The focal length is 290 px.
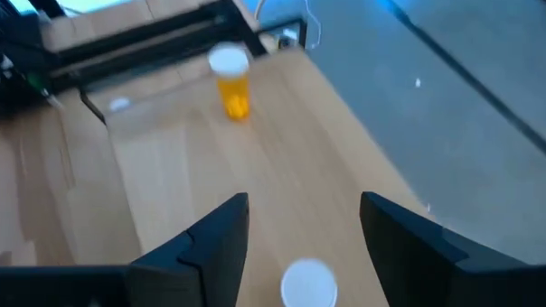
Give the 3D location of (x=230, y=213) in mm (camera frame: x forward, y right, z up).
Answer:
(86, -12, -18)

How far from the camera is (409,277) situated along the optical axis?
0.072 m

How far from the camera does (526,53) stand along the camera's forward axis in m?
1.678

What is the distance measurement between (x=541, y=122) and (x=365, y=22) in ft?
3.610

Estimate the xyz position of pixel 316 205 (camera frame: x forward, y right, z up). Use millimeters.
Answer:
(215, 33, -38)

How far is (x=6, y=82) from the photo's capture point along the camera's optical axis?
41.6cm

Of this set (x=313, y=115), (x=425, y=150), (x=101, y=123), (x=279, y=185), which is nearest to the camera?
(x=279, y=185)

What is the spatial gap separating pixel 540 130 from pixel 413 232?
1.887m

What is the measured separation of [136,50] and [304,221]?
43.2cm

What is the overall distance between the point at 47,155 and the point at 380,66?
160.5 cm

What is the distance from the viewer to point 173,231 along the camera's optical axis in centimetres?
20.8

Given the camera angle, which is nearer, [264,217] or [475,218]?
[264,217]

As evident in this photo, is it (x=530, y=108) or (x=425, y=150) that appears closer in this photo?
(x=425, y=150)

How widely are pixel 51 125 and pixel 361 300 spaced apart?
46.8 cm

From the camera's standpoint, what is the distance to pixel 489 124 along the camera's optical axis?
4.717ft

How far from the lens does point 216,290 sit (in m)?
0.069

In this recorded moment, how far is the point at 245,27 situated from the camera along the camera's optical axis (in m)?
0.501

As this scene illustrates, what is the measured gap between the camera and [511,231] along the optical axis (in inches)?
46.28

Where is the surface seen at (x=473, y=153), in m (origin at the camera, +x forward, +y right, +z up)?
(1.355, 0.956, -0.002)

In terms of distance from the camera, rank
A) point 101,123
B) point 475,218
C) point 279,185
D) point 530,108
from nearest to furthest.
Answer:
point 279,185 < point 101,123 < point 475,218 < point 530,108

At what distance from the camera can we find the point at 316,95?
26.4 cm

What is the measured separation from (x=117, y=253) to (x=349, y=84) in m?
1.443

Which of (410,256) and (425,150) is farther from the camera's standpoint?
(425,150)
